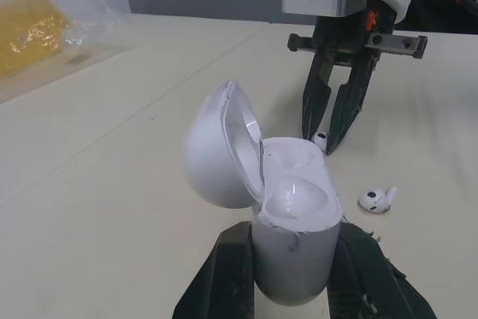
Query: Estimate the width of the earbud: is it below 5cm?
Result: Yes.
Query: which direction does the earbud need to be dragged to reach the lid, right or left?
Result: left
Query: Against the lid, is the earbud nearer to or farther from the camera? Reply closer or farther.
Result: farther
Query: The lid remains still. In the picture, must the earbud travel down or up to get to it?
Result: up
